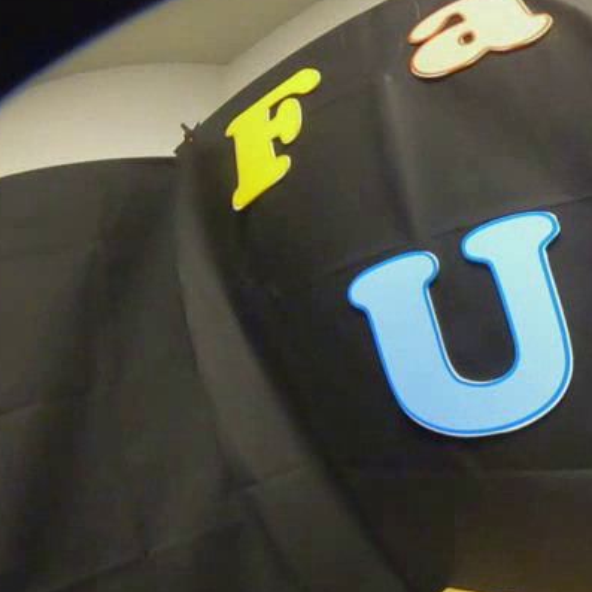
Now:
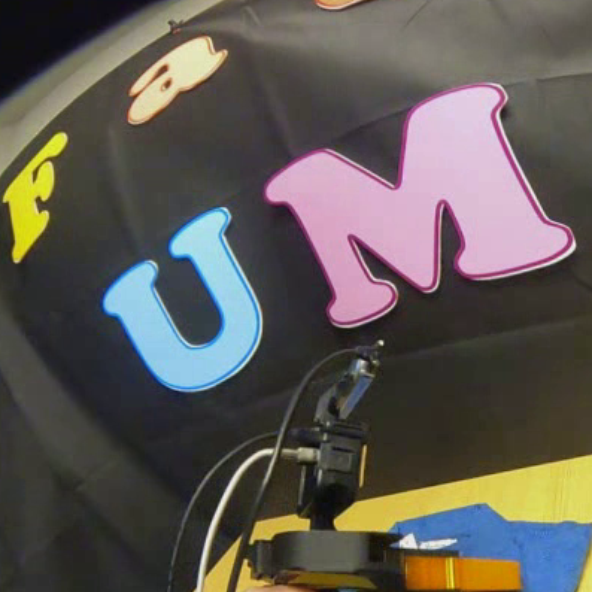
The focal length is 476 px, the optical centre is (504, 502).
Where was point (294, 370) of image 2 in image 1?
[587, 447]
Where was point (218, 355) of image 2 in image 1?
[496, 400]
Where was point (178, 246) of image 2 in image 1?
[474, 245]
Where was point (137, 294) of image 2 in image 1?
[401, 291]
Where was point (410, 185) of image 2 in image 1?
out of view
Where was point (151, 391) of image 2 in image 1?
[384, 414]
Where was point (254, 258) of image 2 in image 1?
[579, 292]
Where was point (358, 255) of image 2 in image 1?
out of view
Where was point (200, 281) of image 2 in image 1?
[497, 299]
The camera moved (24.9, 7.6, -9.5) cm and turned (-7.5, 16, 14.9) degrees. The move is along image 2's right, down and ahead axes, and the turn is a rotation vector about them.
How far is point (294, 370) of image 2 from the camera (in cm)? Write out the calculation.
Same point in image 1: (587, 447)
Lens distortion: too large to triangulate
Depth by eye ≈ 66.4 cm
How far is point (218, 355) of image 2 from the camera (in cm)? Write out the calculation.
Same point in image 1: (496, 400)
Lens distortion: too large to triangulate
Depth by eye ≈ 64.3 cm
